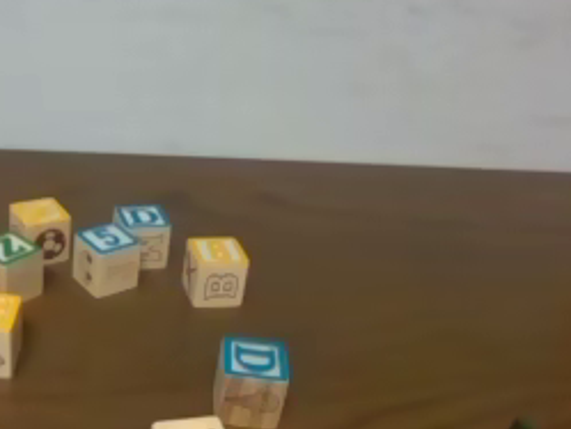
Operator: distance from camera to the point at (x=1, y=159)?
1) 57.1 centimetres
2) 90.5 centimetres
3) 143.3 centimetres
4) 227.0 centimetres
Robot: 1) 57.1 centimetres
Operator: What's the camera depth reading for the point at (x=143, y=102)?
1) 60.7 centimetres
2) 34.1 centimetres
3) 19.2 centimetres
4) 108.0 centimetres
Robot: 1) 60.7 centimetres
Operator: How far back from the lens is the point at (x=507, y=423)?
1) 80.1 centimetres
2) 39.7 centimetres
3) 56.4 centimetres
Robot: 2) 39.7 centimetres
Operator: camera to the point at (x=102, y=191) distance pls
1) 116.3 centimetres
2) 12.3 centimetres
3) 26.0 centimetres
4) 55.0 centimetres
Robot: 4) 55.0 centimetres
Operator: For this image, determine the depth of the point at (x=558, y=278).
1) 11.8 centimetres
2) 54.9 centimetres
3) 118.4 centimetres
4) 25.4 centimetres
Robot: 2) 54.9 centimetres
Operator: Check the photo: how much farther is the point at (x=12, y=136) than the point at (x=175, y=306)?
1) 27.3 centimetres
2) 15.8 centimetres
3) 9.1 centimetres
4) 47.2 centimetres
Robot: 2) 15.8 centimetres
